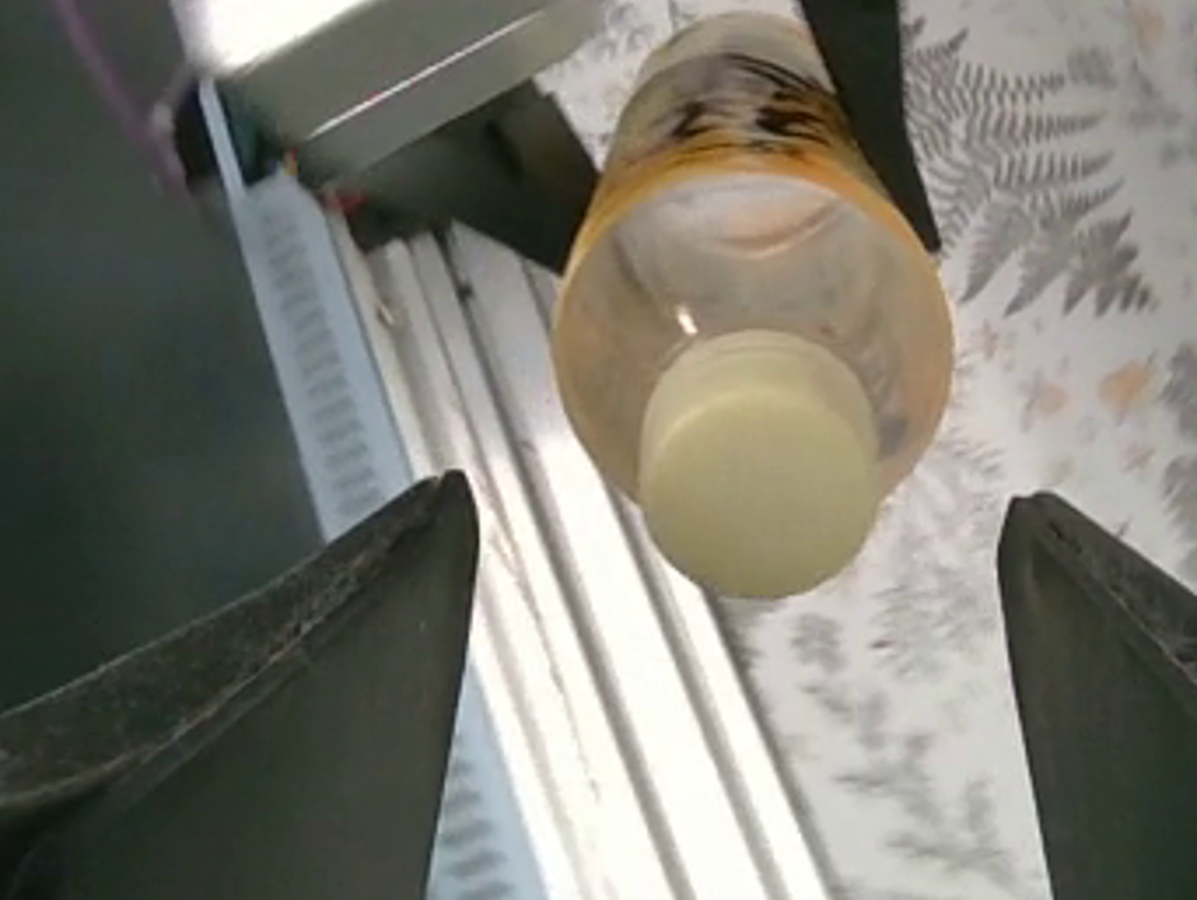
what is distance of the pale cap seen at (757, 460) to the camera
~16.6 cm
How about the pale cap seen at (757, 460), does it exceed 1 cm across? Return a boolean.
True
